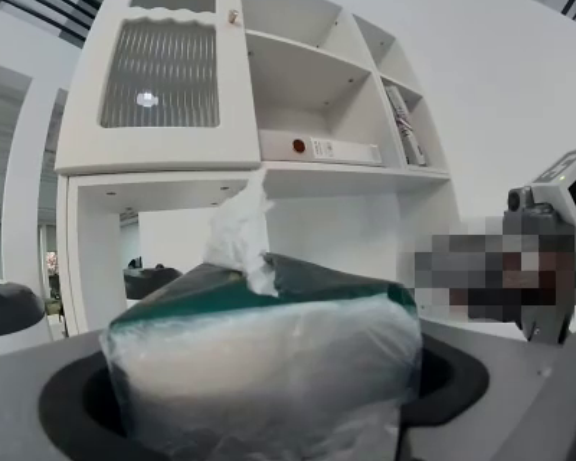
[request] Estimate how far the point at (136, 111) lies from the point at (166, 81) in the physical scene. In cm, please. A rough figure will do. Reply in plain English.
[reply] ~7 cm
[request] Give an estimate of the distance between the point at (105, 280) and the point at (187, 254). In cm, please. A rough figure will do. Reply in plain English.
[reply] Estimated: 104 cm.
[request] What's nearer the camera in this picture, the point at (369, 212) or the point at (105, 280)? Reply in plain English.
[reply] The point at (105, 280) sits closer.
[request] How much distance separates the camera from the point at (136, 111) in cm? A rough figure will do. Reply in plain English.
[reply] Roughly 24 cm.
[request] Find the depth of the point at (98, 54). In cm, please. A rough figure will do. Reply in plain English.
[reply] Estimated at 21 cm.
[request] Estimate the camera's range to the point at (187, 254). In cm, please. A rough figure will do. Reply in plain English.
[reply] 128 cm or so.
